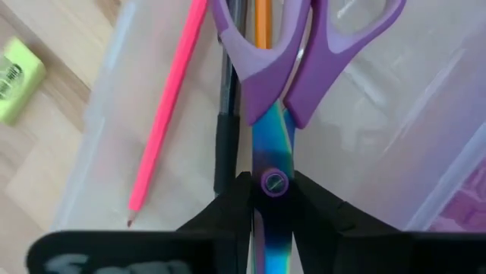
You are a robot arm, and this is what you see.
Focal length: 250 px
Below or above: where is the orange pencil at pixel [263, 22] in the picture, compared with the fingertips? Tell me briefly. The orange pencil at pixel [263, 22] appears above the fingertips in the picture.
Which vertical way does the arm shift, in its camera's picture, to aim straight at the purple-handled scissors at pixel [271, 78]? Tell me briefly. Nudge it up.
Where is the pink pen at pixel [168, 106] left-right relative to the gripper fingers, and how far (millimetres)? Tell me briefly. Looks like 49 mm to the left.
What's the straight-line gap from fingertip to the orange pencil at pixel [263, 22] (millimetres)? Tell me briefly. 67 mm in a straight line.
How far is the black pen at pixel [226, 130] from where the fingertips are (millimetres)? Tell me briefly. The black pen at pixel [226, 130] is 29 mm away.
